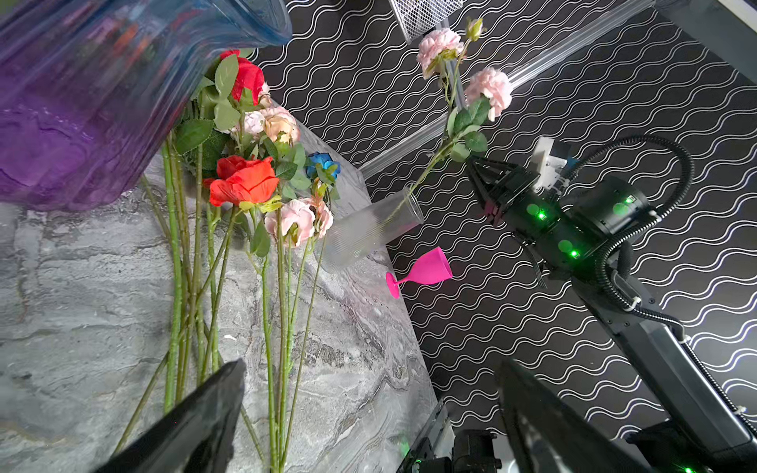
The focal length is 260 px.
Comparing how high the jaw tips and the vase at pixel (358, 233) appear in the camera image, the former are lower.
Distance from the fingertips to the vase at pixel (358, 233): 388 mm.
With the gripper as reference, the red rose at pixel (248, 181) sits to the left.
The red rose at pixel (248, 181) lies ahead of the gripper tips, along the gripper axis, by 221 mm.
